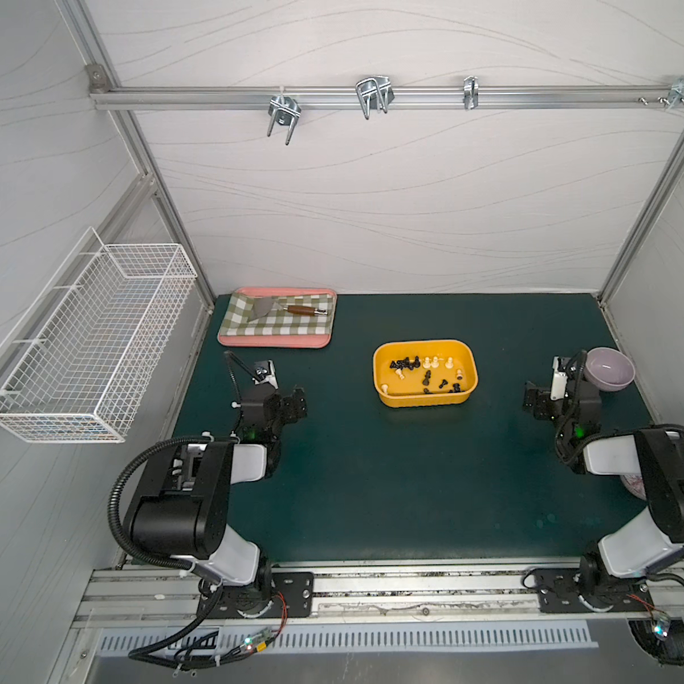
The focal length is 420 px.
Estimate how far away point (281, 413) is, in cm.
86.1
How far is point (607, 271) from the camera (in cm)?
121.8
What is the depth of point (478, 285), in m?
1.249
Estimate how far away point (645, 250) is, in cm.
110.6
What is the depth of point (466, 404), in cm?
101.0
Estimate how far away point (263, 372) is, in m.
0.830
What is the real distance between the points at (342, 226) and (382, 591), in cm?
83.0
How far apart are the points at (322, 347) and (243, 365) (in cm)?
33.3
